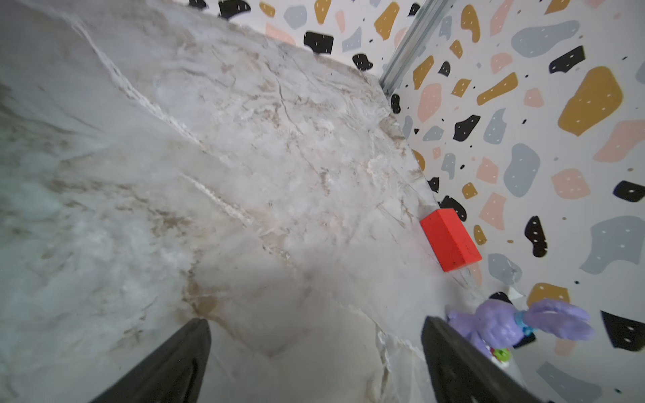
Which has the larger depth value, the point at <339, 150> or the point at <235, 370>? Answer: the point at <339, 150>
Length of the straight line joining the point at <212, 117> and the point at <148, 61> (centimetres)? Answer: ~9.0 cm
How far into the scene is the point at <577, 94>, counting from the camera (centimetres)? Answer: ~24.4 cm
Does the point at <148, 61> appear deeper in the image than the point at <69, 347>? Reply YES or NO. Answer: YES
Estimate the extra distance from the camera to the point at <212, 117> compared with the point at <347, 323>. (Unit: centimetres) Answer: ~5.6 cm
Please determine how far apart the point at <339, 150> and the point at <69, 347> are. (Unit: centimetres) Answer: ~25.8 cm
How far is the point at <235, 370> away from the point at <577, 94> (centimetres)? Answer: ~40.2 cm
